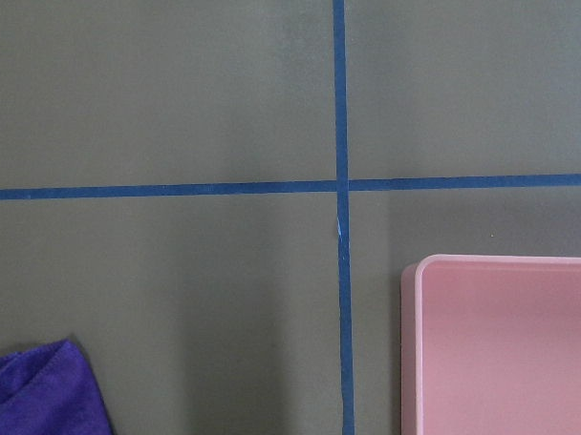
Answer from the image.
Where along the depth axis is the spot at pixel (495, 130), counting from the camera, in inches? The spot at pixel (495, 130) is at a depth of 15.3 inches.
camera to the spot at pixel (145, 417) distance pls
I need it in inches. The z-distance from the camera to the spot at pixel (145, 417) is 15.5 inches.
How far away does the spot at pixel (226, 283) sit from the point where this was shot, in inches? Along the camera's viewing axis, the spot at pixel (226, 283) is 15.6 inches out.
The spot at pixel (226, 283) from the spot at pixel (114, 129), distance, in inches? A straight line from the spot at pixel (226, 283) to the spot at pixel (114, 129) would be 7.1 inches long.
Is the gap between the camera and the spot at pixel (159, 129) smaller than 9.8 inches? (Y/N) N
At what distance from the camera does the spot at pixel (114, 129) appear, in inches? The spot at pixel (114, 129) has a depth from the camera of 16.2 inches.
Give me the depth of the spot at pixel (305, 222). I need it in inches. Seen from the camera, the spot at pixel (305, 222) lies at a depth of 15.5 inches.
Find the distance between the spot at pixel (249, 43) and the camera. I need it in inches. From the lens, the spot at pixel (249, 43) is about 16.1 inches away.
